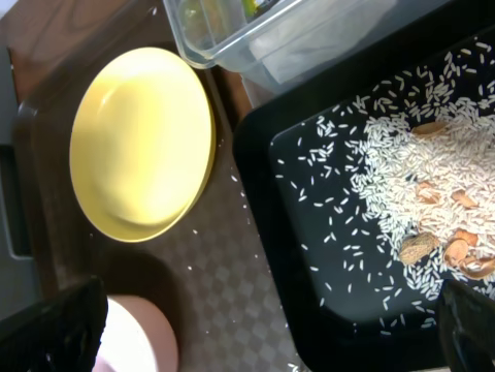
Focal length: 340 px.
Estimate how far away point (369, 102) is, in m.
0.238
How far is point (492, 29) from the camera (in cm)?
20.6
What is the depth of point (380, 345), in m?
0.225
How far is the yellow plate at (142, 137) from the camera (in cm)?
32.2
